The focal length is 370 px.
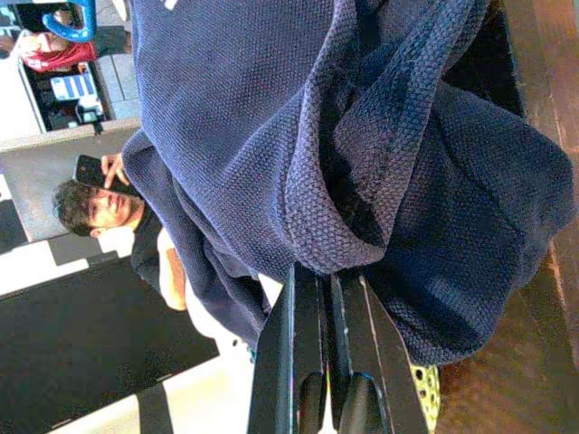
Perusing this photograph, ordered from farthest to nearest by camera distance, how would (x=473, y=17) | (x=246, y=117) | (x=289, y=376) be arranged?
(x=246, y=117), (x=473, y=17), (x=289, y=376)

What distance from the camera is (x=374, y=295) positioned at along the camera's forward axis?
81 millimetres

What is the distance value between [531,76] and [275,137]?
0.086 m

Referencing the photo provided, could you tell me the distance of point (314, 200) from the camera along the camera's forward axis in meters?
0.078

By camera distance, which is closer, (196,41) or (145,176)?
(196,41)

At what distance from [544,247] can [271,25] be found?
108 mm

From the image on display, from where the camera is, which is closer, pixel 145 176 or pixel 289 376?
pixel 289 376

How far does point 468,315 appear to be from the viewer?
97 millimetres

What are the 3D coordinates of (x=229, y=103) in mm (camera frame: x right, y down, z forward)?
(-24, -40, 133)

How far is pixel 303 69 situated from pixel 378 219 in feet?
0.209

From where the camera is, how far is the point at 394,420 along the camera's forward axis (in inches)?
2.32

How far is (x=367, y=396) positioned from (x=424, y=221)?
0.189 ft

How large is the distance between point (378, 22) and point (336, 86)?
0.087ft

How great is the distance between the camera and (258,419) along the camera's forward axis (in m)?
0.061

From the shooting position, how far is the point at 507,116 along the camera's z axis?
9.7 cm

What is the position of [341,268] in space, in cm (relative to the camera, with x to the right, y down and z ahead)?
(1.1, 1.2, 8.5)

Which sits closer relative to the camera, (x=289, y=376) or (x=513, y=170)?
(x=289, y=376)

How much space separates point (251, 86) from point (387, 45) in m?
0.054

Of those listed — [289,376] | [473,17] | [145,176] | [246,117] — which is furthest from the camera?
[145,176]

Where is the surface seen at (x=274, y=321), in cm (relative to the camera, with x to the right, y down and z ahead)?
(-0.4, 2.3, 7.8)

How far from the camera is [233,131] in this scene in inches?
5.18

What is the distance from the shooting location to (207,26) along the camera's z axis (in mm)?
136

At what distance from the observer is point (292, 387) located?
64 mm
